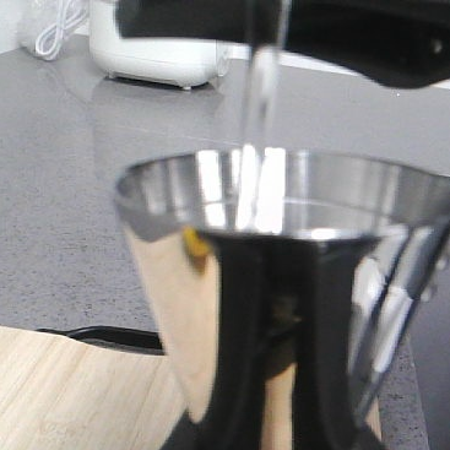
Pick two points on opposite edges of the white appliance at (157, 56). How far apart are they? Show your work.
Real size ≈ 19.3 cm
Edge pixels: (90, 29), (211, 78)
Size in pixels = √((211 − 90)² + (78 − 29)²) = 131 px
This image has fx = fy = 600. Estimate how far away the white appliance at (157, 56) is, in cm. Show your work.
Distance from the camera = focal length × real size / size in pixels = 600 × 19.3 / 131 = 88.4 cm
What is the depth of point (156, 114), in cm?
82.3
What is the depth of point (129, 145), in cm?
70.0
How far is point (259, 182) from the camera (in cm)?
10.1
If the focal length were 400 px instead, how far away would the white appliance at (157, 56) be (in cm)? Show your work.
Distance from the camera = focal length × real size / size in pixels = 400 × 19.3 / 131 = 58.9 cm
